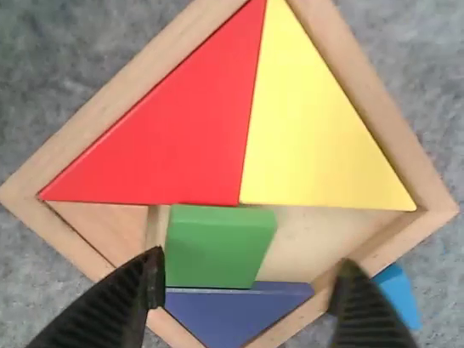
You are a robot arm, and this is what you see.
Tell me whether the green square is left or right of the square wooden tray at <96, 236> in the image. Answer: Right
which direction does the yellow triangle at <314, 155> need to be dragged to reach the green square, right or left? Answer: Left
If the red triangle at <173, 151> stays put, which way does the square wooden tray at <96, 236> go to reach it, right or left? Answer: Right
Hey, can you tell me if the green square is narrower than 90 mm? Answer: Yes
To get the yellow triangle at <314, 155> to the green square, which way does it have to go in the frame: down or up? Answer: Down
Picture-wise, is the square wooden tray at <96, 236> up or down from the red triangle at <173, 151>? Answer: Down
